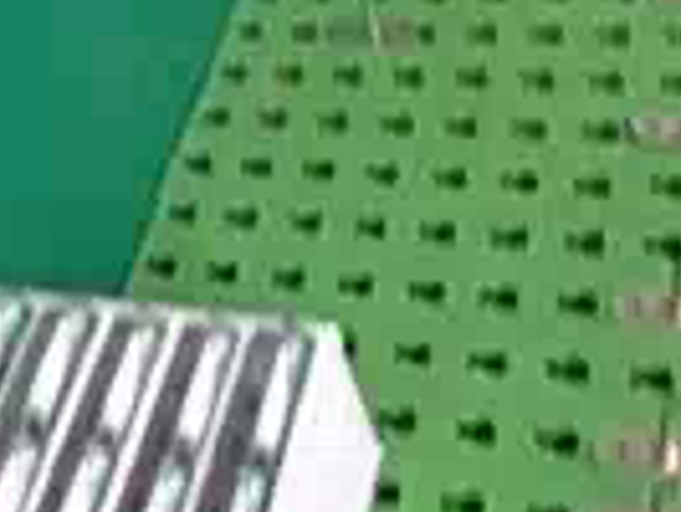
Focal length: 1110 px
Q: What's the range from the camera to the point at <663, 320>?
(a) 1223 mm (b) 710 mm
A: b
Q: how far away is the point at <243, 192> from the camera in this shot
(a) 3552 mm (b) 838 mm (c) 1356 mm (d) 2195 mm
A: b
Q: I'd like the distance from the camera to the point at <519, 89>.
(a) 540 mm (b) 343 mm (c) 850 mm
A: c
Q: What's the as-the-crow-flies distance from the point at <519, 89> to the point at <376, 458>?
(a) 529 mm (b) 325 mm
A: b
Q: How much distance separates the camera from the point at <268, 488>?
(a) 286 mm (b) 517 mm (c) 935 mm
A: b
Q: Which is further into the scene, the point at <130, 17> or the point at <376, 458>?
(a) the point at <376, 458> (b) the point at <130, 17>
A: b
